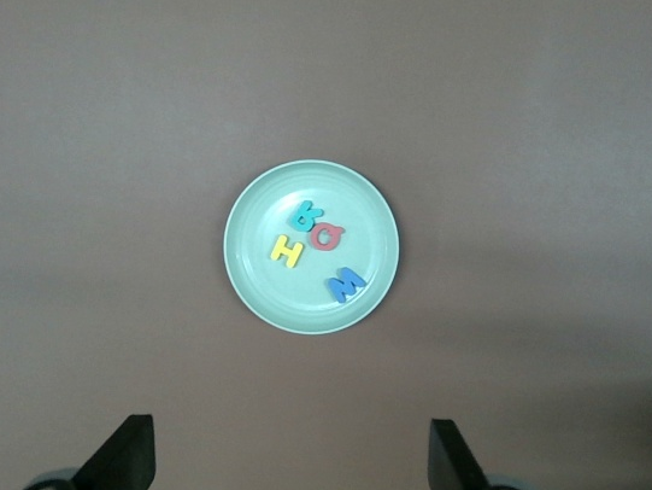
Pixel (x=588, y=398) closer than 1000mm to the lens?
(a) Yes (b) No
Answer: (a) Yes
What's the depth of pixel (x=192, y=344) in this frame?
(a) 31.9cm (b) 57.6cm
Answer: (b) 57.6cm
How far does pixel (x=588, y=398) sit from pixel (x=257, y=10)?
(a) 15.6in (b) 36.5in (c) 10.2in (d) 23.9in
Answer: (d) 23.9in
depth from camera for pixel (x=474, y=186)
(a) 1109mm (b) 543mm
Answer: (b) 543mm
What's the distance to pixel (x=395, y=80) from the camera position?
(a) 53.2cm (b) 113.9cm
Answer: (a) 53.2cm
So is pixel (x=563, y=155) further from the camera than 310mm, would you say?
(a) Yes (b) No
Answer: (a) Yes
